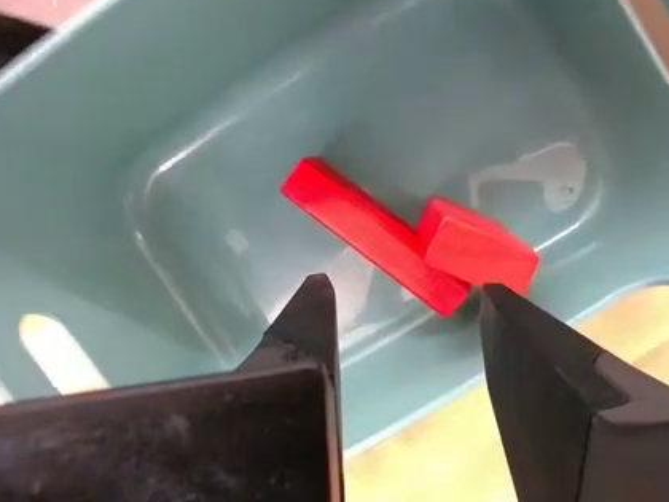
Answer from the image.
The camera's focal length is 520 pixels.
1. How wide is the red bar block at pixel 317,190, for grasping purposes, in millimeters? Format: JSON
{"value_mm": 18}
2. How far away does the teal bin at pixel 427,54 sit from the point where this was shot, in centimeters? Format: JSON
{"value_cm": 19.5}
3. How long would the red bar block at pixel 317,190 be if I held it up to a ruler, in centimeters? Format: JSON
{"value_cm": 7.3}
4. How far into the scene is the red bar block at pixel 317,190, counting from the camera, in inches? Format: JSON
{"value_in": 7.0}
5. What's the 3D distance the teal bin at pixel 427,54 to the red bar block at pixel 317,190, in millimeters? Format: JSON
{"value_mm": 67}
